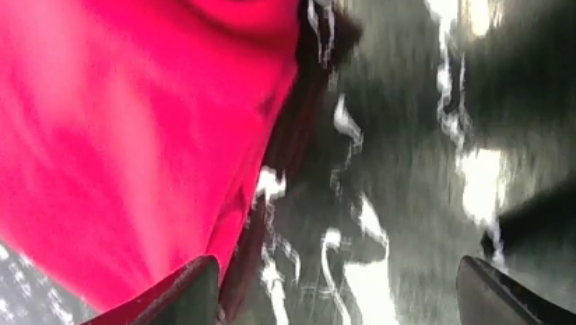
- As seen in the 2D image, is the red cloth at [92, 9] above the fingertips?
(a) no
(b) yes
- (b) yes
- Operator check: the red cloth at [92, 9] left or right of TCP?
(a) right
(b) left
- (b) left
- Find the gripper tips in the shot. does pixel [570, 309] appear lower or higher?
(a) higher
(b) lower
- (b) lower
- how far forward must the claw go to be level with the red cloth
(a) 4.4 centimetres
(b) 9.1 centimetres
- (a) 4.4 centimetres
